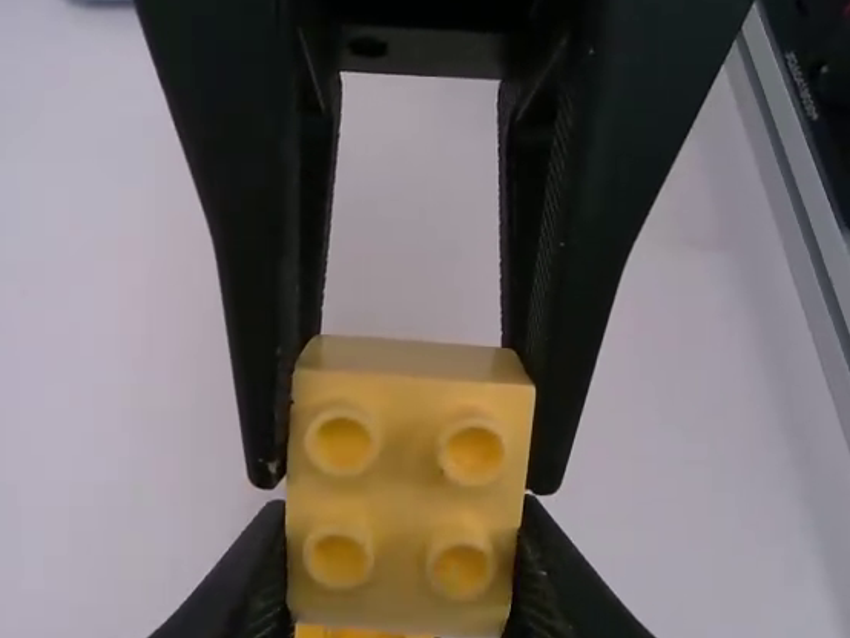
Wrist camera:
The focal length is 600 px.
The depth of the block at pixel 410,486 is 76 millimetres.
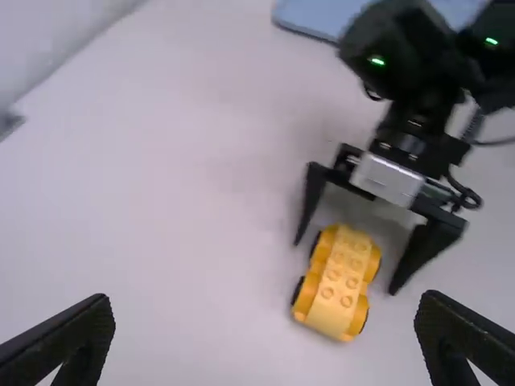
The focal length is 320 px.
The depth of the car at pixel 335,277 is 254 millimetres.
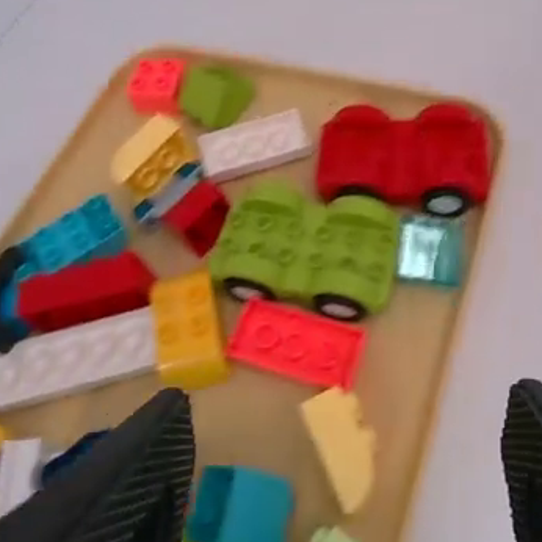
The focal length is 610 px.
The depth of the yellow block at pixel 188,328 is 303 millimetres.
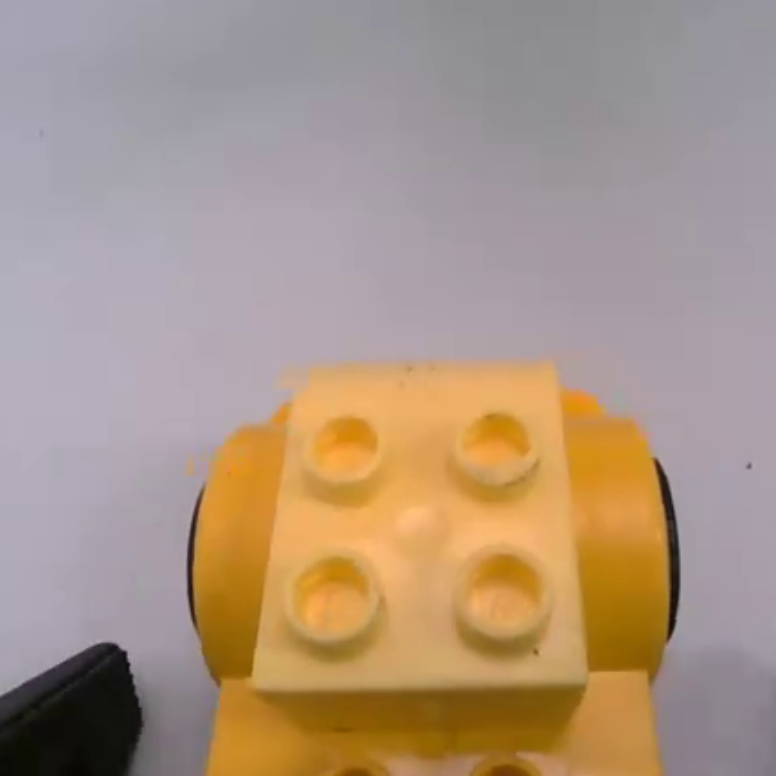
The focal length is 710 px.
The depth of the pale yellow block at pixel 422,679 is 67 millimetres.
